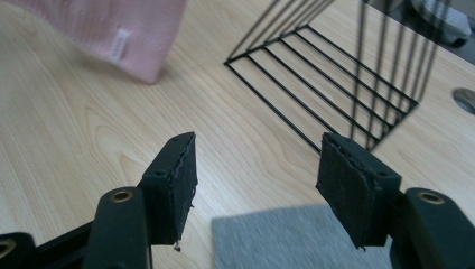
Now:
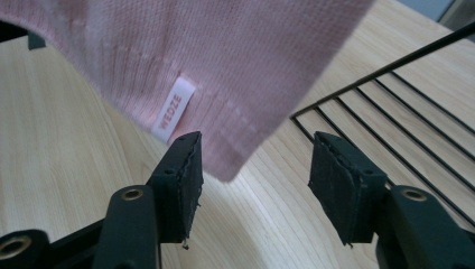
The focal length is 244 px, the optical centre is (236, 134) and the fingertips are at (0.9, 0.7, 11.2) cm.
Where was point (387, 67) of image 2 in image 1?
[302, 21]
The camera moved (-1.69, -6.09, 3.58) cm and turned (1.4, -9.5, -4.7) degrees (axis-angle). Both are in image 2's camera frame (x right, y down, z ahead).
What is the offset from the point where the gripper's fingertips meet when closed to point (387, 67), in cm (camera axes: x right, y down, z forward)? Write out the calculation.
Same point in image 1: (302, 21)
Lens distortion: small
Without the rotation = (302, 21) rotated by (-1.4, 9.5, 4.7) degrees = (356, 29)
Shift in y = 29 - 67 = -38 px
Pixels from centre = 29 - 134 = -105 px
Depth = (focal length · move down - pixels from centre · move ahead) / shift = (244 · (-6.09) - (-105) · 3.58) / (-38) = (-1485.96 - (-375.9)) / (-38) = -1110.06 / (-38) = 29.2 cm
Right of the camera = (x - centre x) · depth / focal length = (387 - 236) · 29.2 / 244 = 18.1 cm
Down from the camera = (y - centre y) · depth / focal length = (67 - 134) · 29.2 / 244 = -8.0 cm
From the fingertips = (right, down, depth) - fingertips = (18.1, -8.0, 29.2) - (0.9, 0.7, 11.2) = (17.2, -8.7, 18.0) cm
Between the fingers? no
